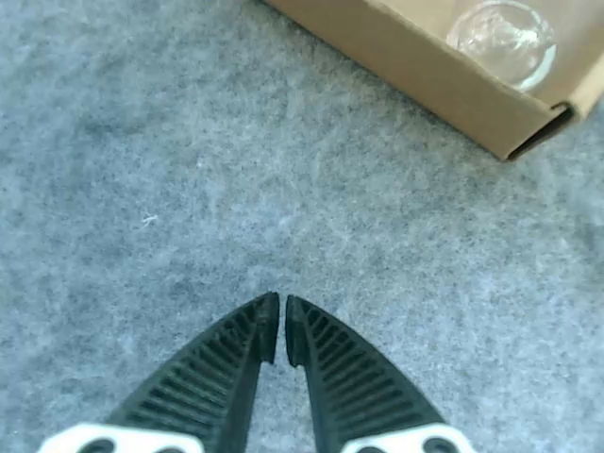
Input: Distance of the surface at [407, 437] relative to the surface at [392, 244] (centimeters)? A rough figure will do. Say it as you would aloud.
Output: eight centimetres
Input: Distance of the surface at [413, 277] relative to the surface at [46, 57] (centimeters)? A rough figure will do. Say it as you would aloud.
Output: sixteen centimetres
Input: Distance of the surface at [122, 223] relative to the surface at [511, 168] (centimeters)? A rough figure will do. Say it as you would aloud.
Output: fourteen centimetres
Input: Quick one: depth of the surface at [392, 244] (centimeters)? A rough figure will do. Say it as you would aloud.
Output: fourteen centimetres
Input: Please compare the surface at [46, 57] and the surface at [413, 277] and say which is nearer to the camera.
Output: the surface at [413, 277]
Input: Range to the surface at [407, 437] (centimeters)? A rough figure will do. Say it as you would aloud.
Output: eight centimetres
